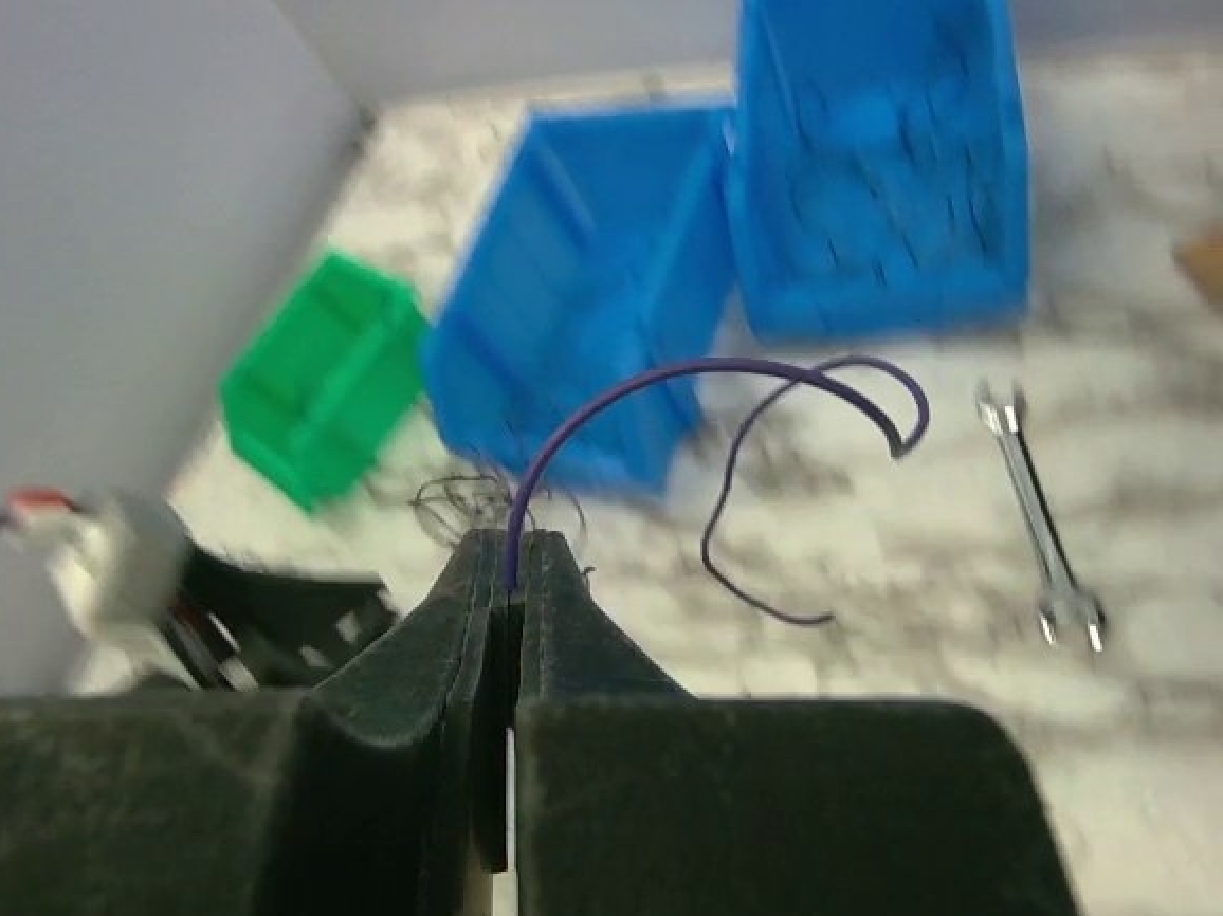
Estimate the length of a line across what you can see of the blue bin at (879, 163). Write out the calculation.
Real size: about 14.7 cm
Edge pixels: (735, 152), (1021, 120)
Size in pixels = sqrt((1021 - 735)^2 + (152 - 120)^2) = 288 px
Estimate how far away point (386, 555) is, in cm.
60.2
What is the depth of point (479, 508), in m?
0.586
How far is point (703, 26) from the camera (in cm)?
65.8
